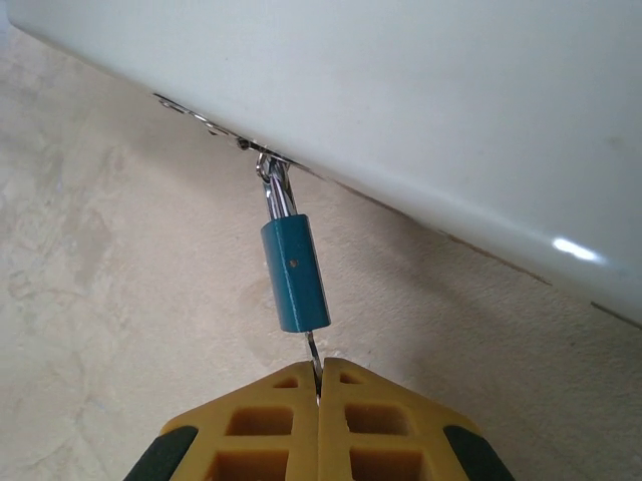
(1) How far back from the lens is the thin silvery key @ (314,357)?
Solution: approximately 9.1 centimetres
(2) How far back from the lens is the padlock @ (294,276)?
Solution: approximately 8.1 centimetres
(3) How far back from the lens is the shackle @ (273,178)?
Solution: approximately 8.5 centimetres
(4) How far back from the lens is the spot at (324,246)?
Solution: approximately 13.8 centimetres
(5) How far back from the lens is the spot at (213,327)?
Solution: approximately 16.0 centimetres
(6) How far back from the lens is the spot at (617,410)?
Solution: approximately 8.4 centimetres
